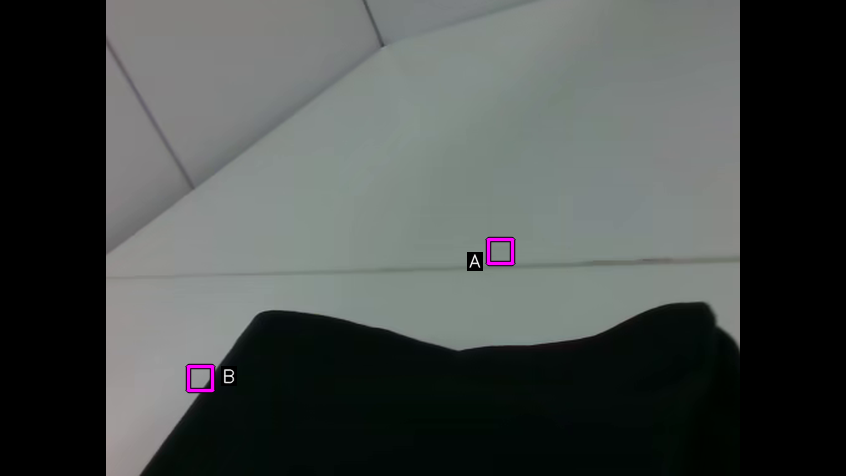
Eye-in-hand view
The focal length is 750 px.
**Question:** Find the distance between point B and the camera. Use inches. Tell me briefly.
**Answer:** Maybe 18.3 in.

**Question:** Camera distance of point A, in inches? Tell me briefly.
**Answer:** 17.9 in, roughly.

